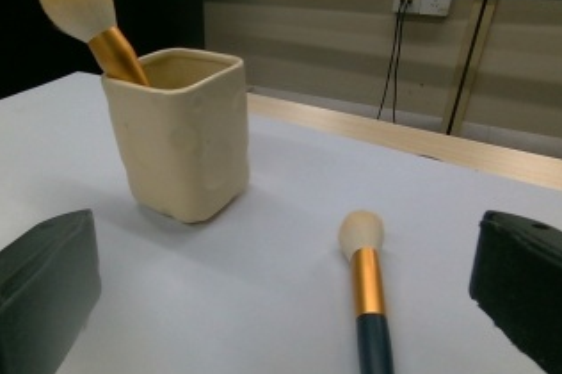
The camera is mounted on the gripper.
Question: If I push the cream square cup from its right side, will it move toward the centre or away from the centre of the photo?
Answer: away from the centre

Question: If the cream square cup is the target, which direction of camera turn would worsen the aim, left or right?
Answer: right

